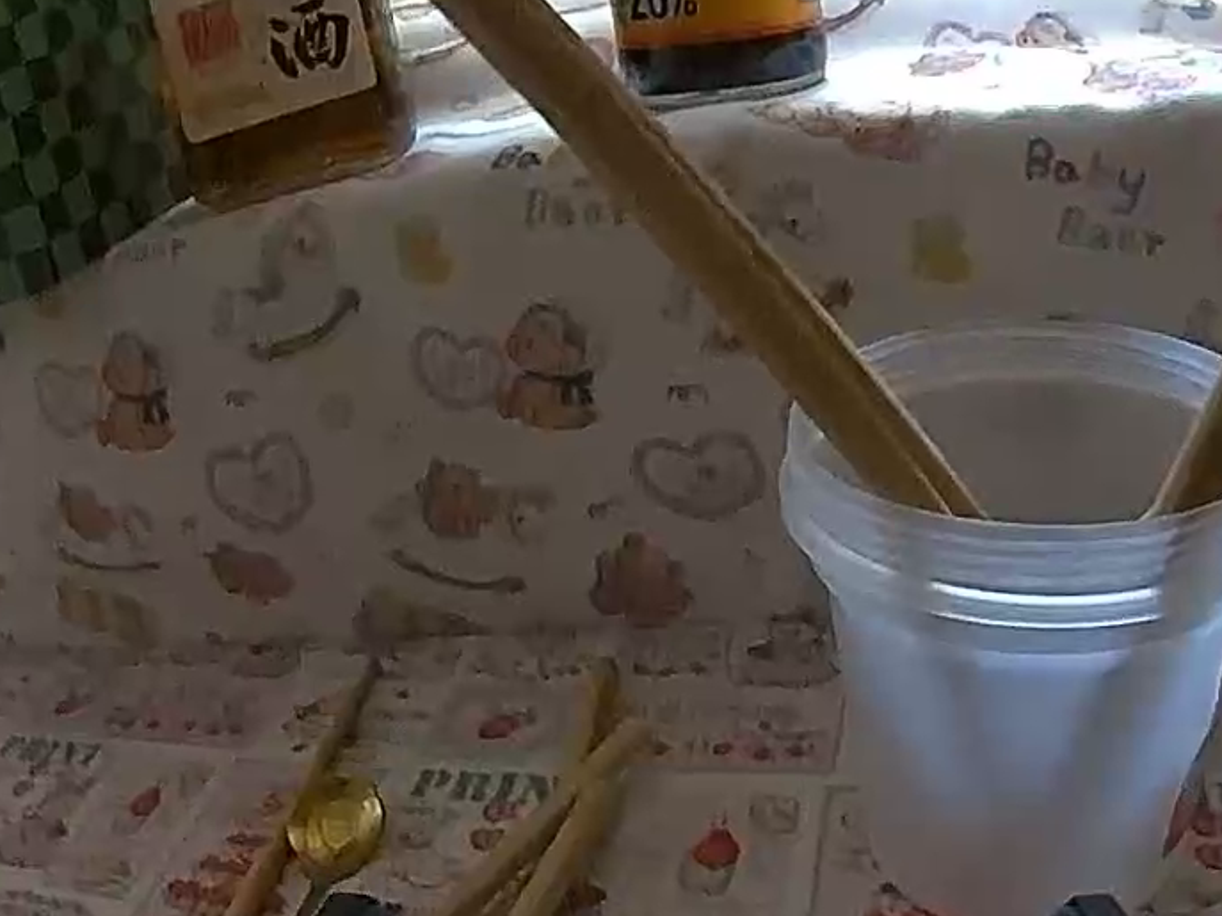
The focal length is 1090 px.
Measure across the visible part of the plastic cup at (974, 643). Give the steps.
Actual span ≈ 12.8 cm
Endpoints: (884, 870), (1101, 326)
Apparent span = √((1101 − 884)² + (870 − 326)²) = 586 px
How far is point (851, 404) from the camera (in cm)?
15.5
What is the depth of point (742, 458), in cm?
29.2
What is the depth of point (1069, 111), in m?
0.231
